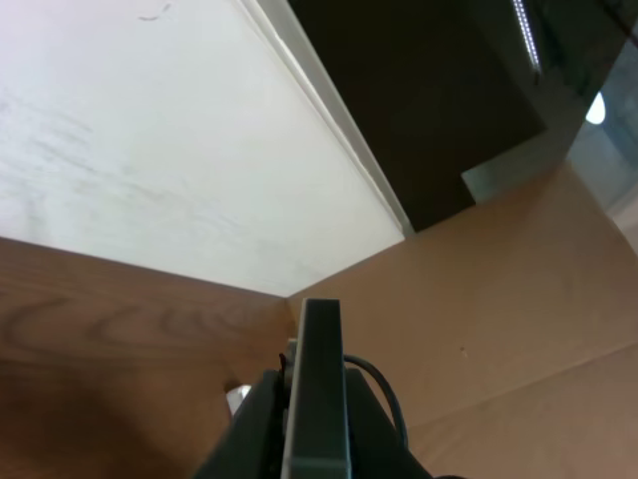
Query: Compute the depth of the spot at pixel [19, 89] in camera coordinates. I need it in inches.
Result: Approximately 12.2in.
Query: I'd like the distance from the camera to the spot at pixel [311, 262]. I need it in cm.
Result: Approximately 98.5cm.
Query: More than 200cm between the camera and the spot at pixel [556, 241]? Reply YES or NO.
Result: NO.
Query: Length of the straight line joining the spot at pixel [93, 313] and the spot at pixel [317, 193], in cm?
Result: Approximately 34.9cm.
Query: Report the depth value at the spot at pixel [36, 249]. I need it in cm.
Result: Approximately 48.9cm.
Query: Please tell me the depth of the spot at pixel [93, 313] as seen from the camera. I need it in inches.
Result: Approximately 20.7in.
